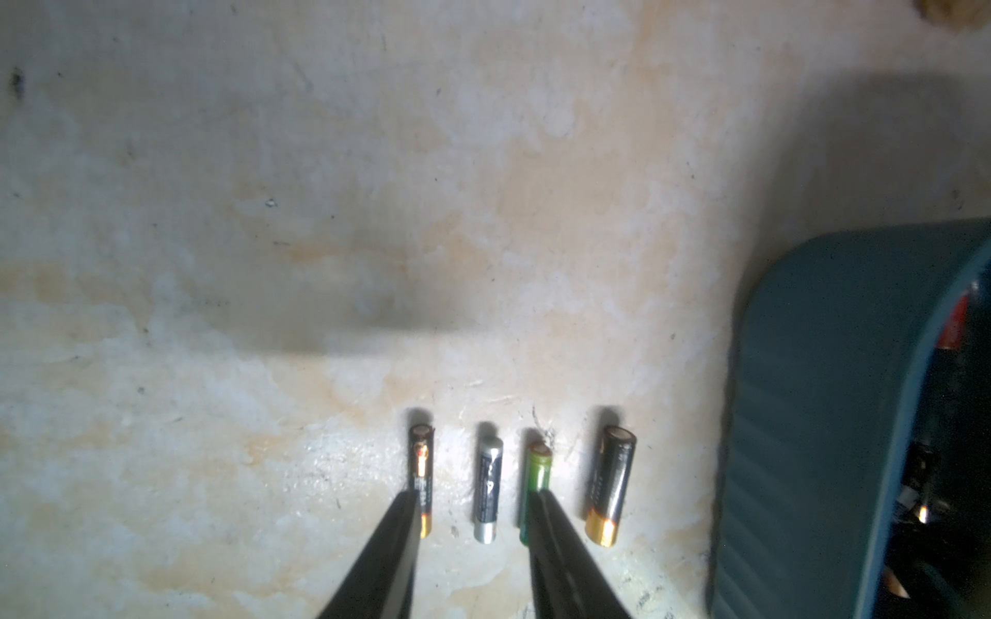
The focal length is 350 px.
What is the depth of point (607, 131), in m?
0.13
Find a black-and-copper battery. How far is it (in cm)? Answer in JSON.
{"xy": [617, 443], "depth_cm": 14.7}
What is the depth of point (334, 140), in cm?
11.8
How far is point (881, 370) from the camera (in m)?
0.10
